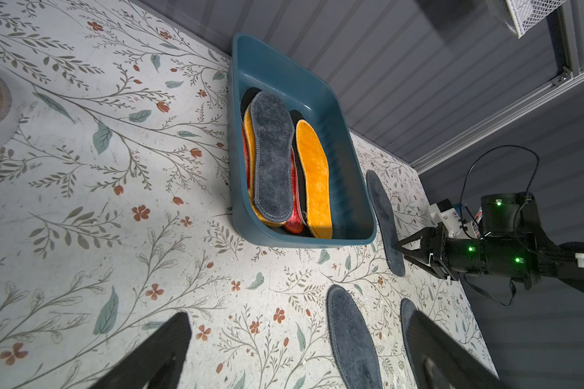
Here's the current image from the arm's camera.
(1) is the fuzzy dark grey-blue foot-shaped insole at 272,125 to the right of the robot's gripper?
A) No B) Yes
Solution: A) No
(2) Is the teal storage box at 261,67 right of the claw?
A) Yes B) No
Solution: B) No
(3) Is the gripper's fingertip position past the fuzzy dark grey-blue foot-shaped insole at 272,125 after moving 70 centimeters forward?
A) No B) Yes
Solution: B) Yes
(4) Would the fingertips overshoot the teal storage box at 261,67 if the gripper advanced 80 centimeters?
A) Yes B) No
Solution: A) Yes
